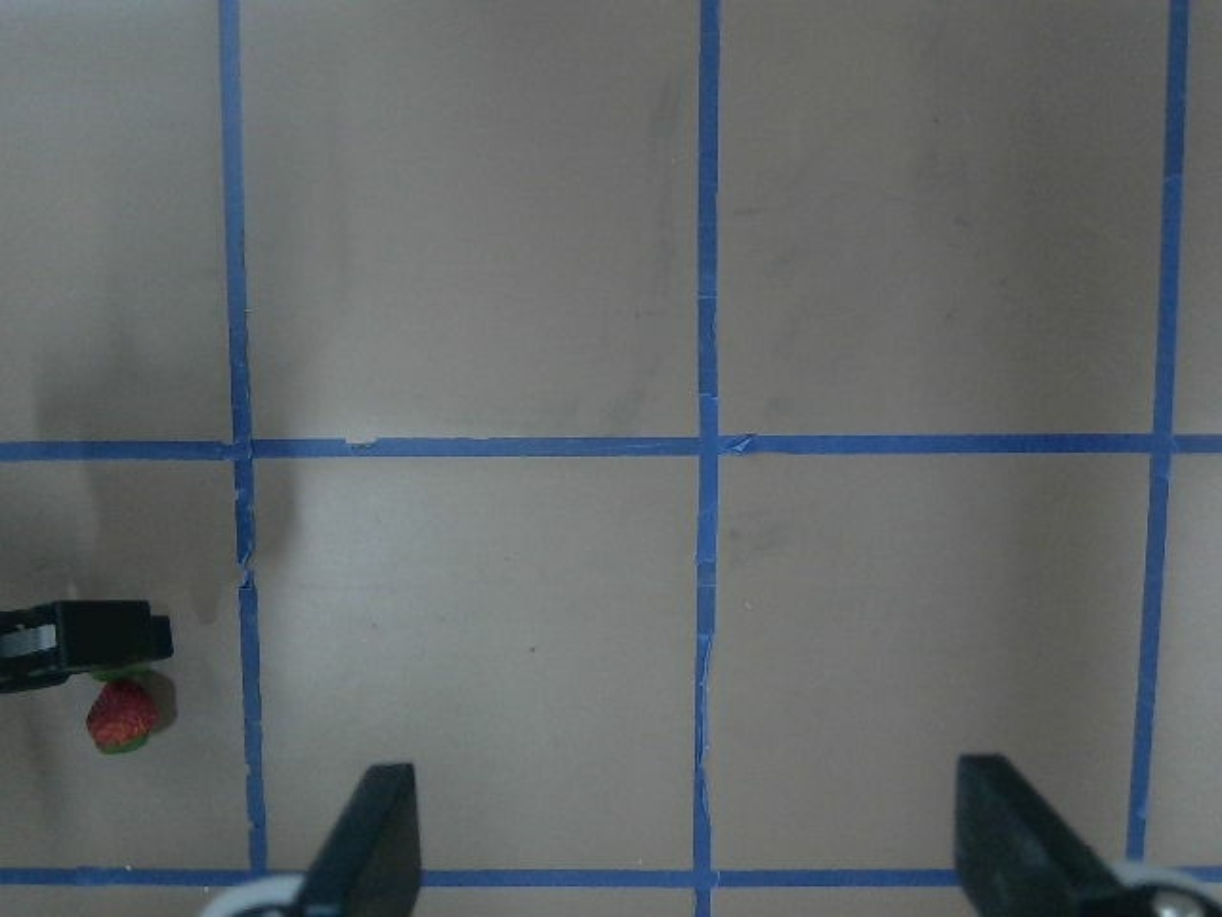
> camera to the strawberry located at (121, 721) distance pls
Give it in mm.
450
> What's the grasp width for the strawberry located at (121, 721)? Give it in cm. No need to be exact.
3
